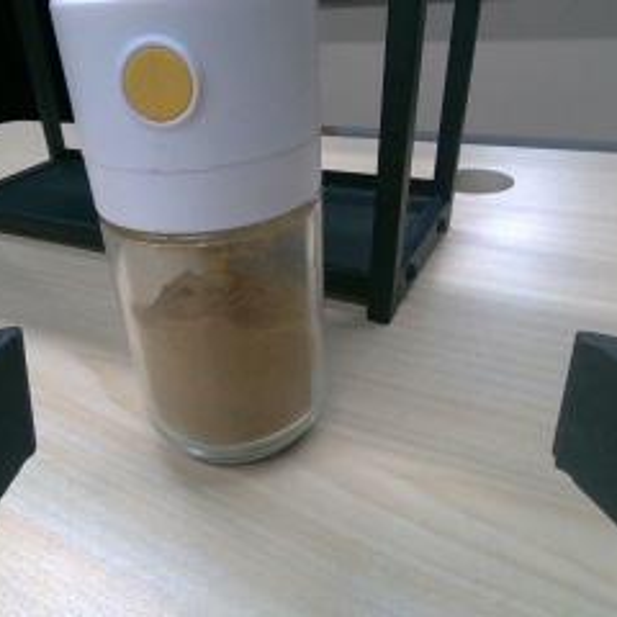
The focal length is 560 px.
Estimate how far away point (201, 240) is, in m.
0.108
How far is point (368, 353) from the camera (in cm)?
17.9
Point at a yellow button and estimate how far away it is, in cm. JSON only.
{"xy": [158, 78], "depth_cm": 9.3}
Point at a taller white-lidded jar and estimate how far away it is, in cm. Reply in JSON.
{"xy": [191, 70], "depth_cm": 9.2}
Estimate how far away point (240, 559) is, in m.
0.120
